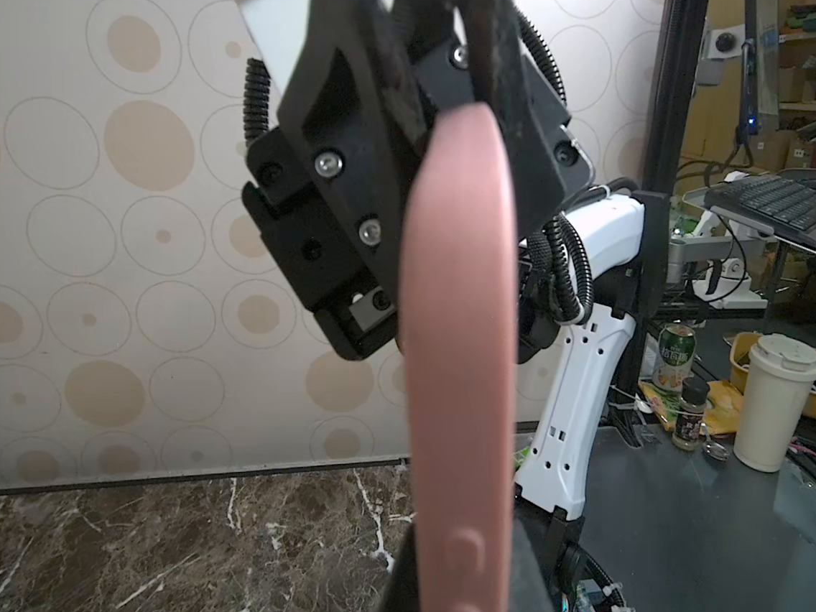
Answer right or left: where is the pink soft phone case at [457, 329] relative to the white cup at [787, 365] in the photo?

left

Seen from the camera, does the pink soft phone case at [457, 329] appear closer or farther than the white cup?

closer

